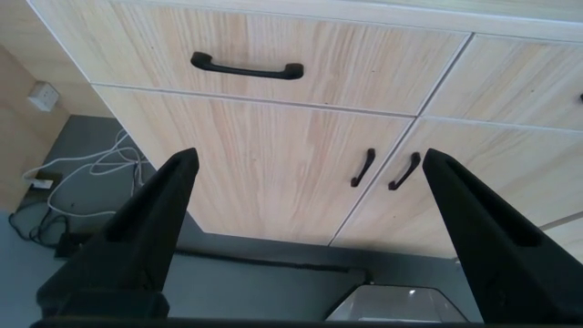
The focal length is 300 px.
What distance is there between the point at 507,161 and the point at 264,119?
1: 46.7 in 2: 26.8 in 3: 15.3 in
3
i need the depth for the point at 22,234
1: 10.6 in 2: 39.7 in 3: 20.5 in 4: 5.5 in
2
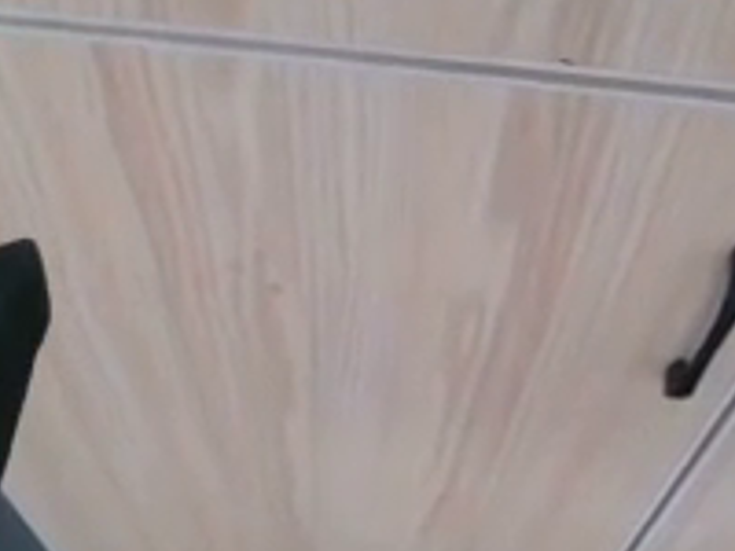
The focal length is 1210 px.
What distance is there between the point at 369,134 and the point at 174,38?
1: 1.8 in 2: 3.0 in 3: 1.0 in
2
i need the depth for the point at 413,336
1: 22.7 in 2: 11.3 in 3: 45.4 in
1
